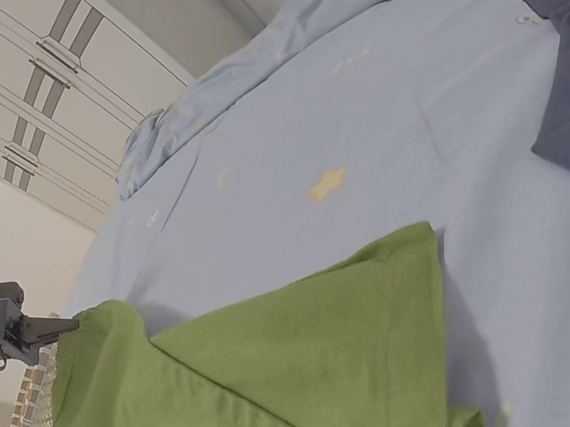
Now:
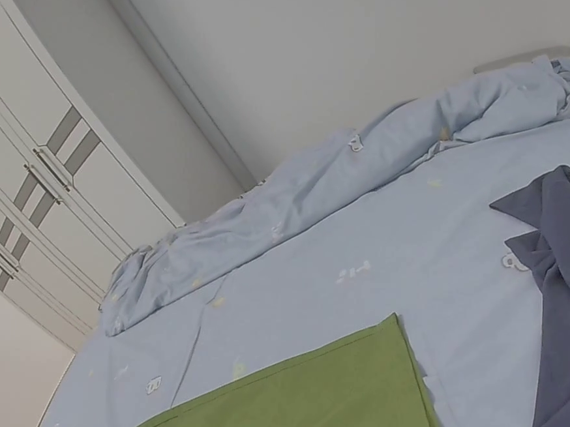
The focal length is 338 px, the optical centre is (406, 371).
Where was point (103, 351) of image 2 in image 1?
[119, 215]
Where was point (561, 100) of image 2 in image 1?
out of view
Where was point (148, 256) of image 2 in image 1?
[160, 117]
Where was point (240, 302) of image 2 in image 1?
[237, 121]
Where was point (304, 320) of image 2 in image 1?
[293, 112]
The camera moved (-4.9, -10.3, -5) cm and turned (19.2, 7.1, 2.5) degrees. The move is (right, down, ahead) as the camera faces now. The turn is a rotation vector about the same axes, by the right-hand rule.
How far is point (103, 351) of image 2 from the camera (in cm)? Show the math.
Same point in image 1: (119, 215)
Lens distortion: too large to triangulate
Estimated depth ≈ 78.6 cm
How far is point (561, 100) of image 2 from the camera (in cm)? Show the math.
Same point in image 1: out of view, so can't triangulate
Estimated depth ≈ 47.9 cm
